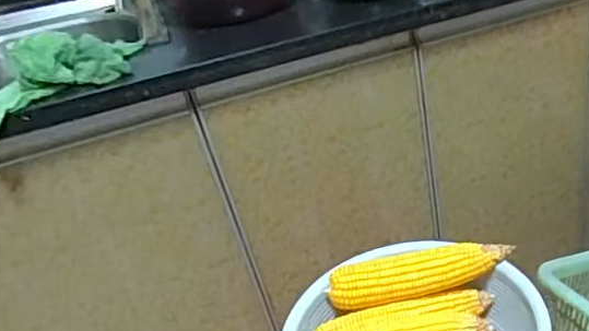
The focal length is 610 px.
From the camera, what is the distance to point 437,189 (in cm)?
105.9

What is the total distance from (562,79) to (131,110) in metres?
0.718

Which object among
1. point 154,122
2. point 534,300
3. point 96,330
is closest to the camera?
point 534,300

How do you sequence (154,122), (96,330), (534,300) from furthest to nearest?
(96,330)
(154,122)
(534,300)

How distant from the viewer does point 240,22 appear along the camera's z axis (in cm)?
97.4

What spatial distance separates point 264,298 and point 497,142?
0.498 metres

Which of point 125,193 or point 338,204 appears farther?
point 338,204

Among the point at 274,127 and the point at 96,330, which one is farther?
the point at 96,330

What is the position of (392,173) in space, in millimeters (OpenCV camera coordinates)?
(171, 13, 1035)

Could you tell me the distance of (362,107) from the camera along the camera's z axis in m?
0.967

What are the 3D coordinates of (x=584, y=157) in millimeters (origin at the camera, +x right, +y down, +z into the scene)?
(585, -18, 1145)

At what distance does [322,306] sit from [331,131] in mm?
319

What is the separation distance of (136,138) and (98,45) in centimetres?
12.8

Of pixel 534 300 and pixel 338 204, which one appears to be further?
pixel 338 204

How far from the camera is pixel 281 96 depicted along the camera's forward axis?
36.01 inches

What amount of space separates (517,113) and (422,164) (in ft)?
0.651

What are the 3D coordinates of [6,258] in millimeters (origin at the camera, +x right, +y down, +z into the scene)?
(-385, 130, 928)

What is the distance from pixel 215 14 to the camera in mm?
957

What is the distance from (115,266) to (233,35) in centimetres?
39.3

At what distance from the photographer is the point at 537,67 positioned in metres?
1.006

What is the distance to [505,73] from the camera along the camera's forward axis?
3.264ft

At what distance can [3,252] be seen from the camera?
36.36 inches

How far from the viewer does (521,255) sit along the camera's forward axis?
3.883 ft
